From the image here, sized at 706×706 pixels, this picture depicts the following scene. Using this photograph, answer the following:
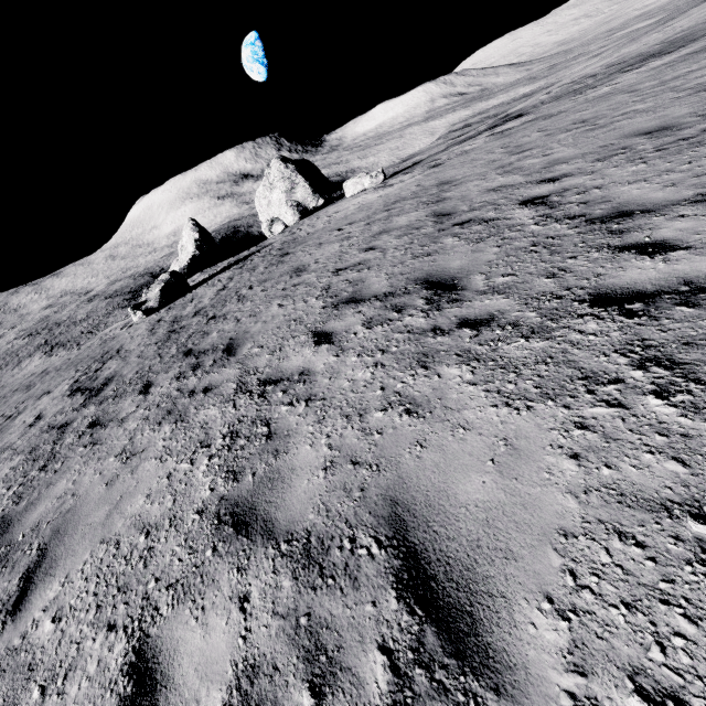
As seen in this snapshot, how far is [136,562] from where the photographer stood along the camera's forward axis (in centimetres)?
312

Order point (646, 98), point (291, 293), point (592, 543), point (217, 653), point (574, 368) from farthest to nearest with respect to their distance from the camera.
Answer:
point (646, 98) > point (291, 293) > point (574, 368) > point (217, 653) > point (592, 543)

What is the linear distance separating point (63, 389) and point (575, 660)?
1312cm

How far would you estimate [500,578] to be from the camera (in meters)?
1.90

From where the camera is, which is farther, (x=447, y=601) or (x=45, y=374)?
(x=45, y=374)

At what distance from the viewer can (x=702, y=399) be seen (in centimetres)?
225

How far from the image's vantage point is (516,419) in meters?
2.71

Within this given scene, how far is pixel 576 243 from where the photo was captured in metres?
4.59

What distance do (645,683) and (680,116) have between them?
31.6ft

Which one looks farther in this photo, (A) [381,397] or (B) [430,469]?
(A) [381,397]

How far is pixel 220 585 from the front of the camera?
2.58 m

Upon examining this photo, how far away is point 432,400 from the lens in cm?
326

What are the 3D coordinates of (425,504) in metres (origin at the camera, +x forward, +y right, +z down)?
(2.43, 0.50, 1.05)

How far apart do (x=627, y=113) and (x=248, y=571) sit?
40.9ft

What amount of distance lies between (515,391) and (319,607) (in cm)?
215

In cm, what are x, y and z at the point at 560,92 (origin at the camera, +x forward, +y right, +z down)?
(1880, 1107, -1389)

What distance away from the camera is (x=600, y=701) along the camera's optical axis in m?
1.43

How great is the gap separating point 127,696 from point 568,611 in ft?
8.73

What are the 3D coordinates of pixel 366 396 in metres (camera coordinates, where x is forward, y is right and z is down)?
(3.73, 0.15, 0.46)

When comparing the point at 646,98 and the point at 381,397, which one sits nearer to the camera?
the point at 381,397

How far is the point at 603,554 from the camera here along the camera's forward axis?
71.1 inches

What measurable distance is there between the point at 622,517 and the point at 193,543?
3112 millimetres

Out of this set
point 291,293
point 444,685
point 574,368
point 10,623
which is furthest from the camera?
point 291,293
